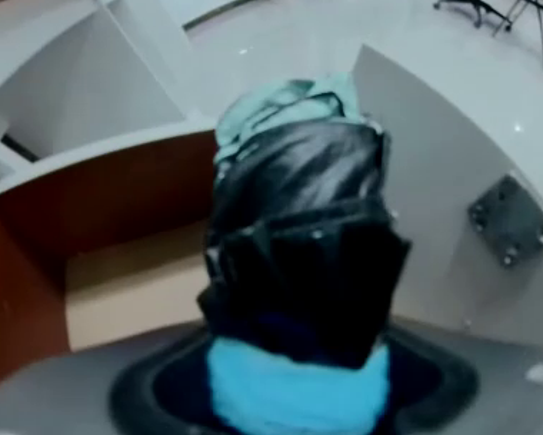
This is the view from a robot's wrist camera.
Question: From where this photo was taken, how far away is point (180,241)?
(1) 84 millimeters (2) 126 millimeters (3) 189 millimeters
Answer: (3) 189 millimeters

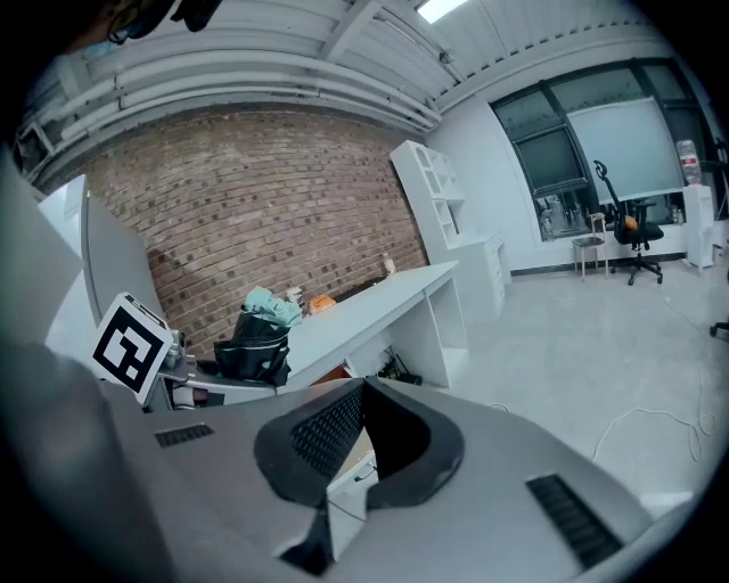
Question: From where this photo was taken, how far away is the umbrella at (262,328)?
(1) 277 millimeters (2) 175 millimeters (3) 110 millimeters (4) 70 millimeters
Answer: (2) 175 millimeters

